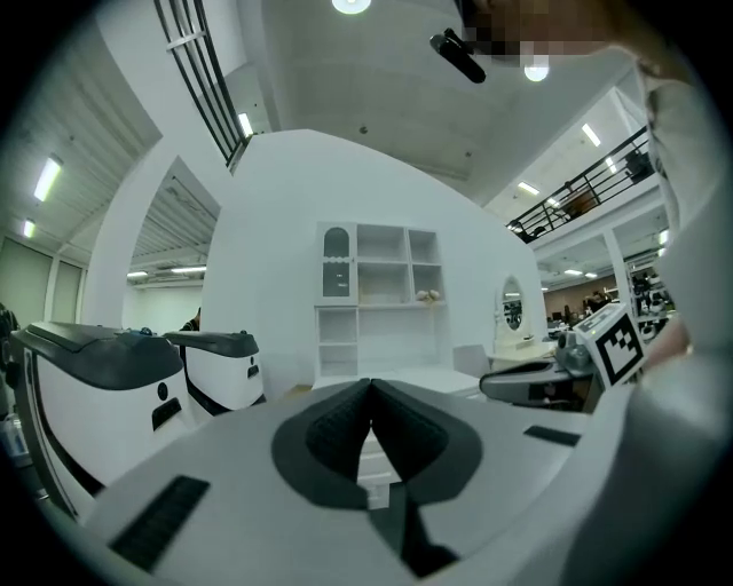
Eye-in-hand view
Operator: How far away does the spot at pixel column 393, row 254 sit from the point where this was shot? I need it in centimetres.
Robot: 150.6 cm.
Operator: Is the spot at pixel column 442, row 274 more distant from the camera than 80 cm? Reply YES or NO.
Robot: YES.
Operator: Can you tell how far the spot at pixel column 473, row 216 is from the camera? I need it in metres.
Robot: 1.778 m.
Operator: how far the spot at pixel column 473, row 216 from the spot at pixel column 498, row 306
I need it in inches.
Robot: 42.5 in.
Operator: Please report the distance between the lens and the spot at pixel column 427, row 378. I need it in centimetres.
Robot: 103.0 cm.
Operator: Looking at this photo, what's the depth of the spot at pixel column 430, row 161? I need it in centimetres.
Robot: 403.6 cm.
